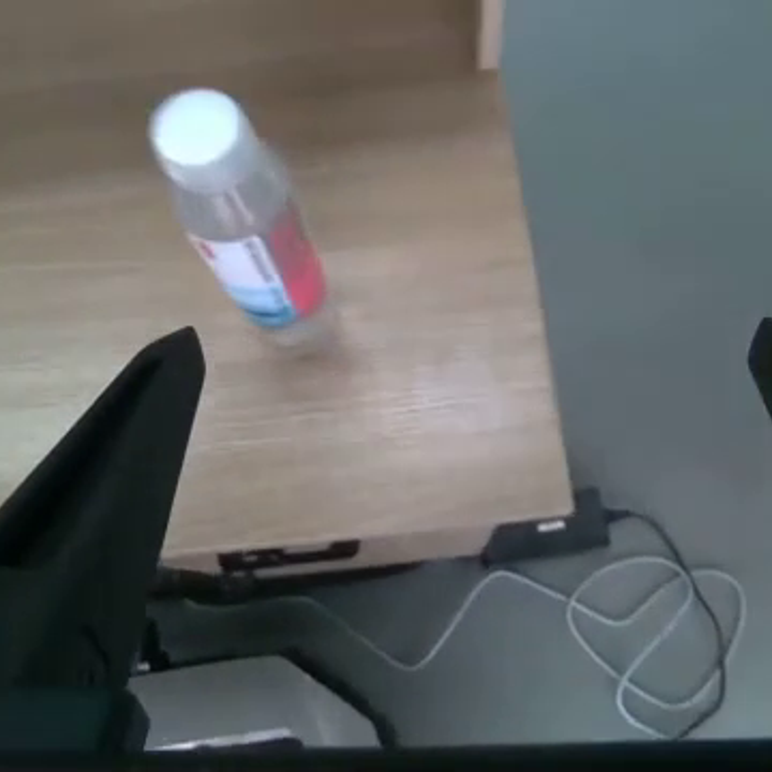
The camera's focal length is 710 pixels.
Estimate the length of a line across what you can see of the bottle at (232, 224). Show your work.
True span ≈ 4.9 cm
Endpoints: (192, 240), (292, 202)
Span in the image = √((292 - 192)² + (240 - 202)²) = 107 px
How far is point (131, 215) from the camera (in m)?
0.51
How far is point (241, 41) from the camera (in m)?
0.55
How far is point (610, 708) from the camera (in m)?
1.07
